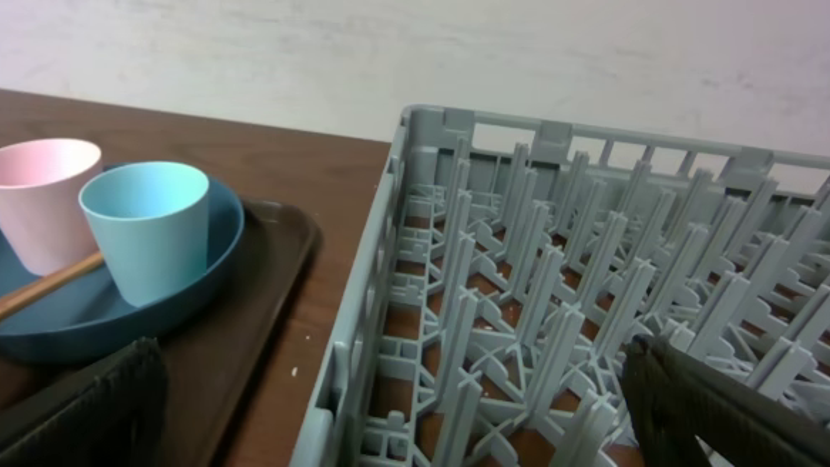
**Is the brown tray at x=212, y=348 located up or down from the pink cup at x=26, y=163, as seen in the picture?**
Down

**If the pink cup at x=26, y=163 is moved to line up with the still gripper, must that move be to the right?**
Yes

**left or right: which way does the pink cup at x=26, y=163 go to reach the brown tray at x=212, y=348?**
Right

